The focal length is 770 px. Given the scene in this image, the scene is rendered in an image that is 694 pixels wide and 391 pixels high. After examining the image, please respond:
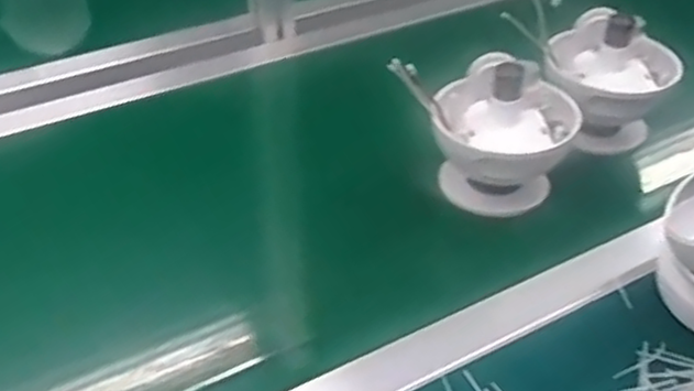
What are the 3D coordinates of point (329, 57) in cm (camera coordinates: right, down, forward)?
(-2.2, -15.9, 90.7)

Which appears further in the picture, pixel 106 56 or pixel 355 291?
pixel 355 291

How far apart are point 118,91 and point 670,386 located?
0.659 meters

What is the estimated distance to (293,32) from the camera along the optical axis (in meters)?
0.893

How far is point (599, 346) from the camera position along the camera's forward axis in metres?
0.536

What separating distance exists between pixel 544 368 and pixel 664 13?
0.942m

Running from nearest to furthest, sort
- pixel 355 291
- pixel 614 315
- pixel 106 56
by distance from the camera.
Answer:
1. pixel 614 315
2. pixel 106 56
3. pixel 355 291

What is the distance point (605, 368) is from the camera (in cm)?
51.8

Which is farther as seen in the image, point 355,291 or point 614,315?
point 355,291

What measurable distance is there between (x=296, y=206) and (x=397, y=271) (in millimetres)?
169

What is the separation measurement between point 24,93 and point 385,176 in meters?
0.436

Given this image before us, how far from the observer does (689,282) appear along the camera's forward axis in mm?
529

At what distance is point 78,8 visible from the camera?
1.124 metres

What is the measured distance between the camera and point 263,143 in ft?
3.436

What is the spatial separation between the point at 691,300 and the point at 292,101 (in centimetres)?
57.7

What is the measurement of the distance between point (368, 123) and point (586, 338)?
0.452 m

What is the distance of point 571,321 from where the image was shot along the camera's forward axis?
1.827 ft

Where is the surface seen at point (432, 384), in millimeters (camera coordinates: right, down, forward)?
(56, 124, 503)

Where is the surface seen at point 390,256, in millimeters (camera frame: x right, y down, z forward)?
(56, 80, 1014)

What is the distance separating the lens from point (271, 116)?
3.335ft

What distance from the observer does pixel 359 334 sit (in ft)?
3.600

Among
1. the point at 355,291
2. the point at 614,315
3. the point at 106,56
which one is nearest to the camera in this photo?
the point at 614,315
